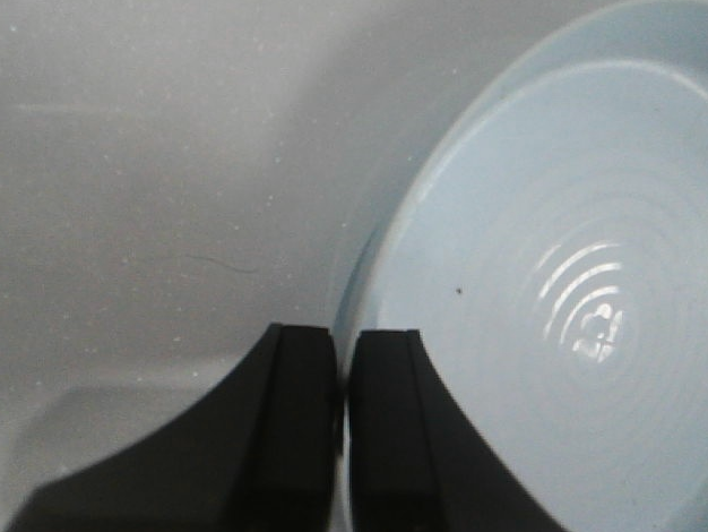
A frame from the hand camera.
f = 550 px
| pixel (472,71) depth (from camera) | 5.4 inches |
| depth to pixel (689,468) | 7.3 inches |
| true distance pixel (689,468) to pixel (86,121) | 8.0 inches |
